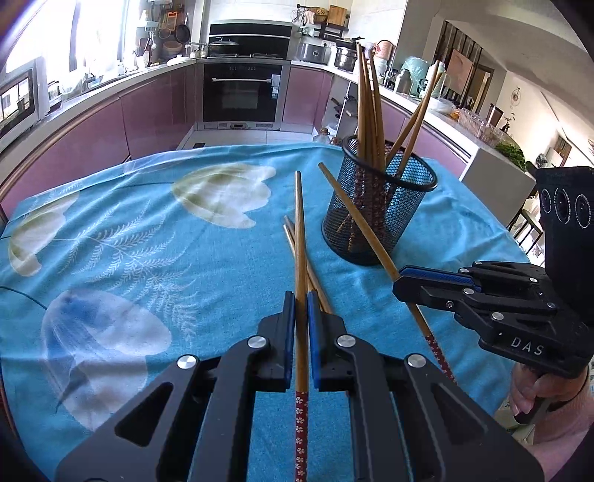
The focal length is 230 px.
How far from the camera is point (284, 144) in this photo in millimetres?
343

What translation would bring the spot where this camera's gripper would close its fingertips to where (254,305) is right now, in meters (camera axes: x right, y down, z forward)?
(-0.034, 0.016, 0.038)

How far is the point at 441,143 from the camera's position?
63.7 cm

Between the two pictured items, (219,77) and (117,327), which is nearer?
(117,327)

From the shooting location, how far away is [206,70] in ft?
5.15

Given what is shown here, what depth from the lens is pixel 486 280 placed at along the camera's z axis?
11.8cm

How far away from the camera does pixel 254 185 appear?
0.27 m

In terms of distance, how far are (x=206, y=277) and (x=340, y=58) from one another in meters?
2.14

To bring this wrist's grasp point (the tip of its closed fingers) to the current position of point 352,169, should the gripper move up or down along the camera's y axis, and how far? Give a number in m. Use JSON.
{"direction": "up", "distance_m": 0.088}

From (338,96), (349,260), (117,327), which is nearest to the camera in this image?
(117,327)

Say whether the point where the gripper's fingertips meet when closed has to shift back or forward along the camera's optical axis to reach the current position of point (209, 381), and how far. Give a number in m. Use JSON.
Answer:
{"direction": "back", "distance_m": 0.066}

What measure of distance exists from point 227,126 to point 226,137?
237 millimetres

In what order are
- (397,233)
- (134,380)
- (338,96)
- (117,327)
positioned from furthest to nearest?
1. (338,96)
2. (397,233)
3. (117,327)
4. (134,380)

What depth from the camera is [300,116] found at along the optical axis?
211.3cm

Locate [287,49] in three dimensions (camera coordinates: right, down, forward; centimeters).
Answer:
(-13.1, -203.2, 181.3)

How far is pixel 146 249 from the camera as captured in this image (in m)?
0.18

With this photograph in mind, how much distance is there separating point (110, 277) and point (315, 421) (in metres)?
0.20

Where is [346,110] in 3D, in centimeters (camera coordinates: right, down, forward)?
(35.1, -95.6, 147.4)

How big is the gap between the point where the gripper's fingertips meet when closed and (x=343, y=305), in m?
0.07

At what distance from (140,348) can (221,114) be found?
2.38m

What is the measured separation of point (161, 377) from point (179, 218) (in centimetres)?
18.9

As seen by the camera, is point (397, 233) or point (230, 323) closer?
point (230, 323)

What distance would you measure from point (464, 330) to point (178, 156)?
16.19 inches

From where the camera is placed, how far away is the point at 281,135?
2135mm

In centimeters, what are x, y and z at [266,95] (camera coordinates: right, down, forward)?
(-32.1, -140.4, 188.8)

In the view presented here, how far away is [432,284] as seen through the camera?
0.12 meters

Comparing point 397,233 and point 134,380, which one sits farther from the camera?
point 397,233
